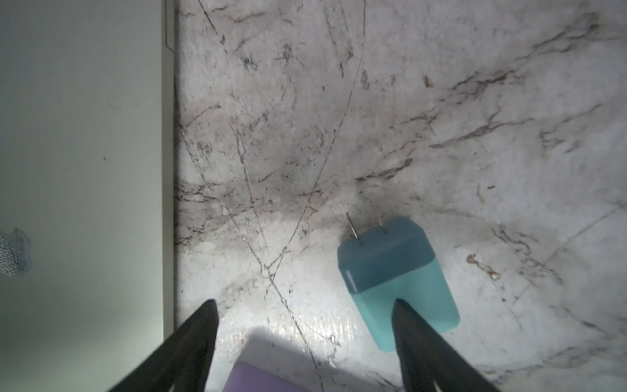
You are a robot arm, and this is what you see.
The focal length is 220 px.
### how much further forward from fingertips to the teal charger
Roughly 0.6 cm.

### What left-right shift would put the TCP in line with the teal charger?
I'd say 3.8 cm right.

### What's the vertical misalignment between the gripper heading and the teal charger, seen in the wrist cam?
Should be 1.7 cm up.

